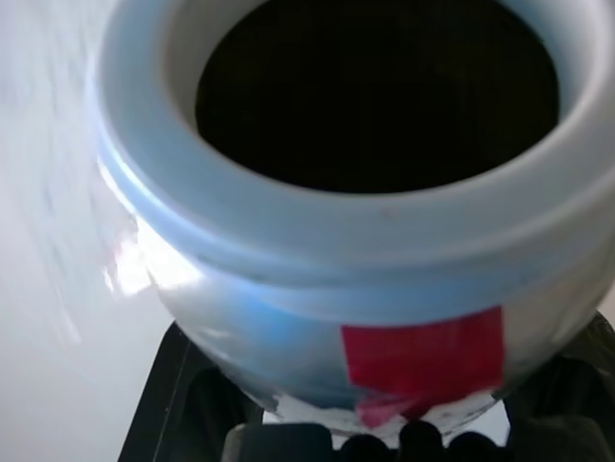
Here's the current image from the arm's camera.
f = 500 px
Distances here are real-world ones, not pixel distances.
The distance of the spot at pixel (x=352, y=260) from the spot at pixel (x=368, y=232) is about 0.3cm.
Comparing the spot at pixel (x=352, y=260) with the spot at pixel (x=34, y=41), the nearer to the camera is the spot at pixel (x=352, y=260).
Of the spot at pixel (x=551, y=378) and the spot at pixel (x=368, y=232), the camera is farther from the spot at pixel (x=551, y=378).
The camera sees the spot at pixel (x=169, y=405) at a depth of 8.0cm.
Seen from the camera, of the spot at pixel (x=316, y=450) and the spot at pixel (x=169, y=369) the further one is the spot at pixel (x=169, y=369).
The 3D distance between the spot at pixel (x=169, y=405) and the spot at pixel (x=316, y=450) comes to 2.9cm.
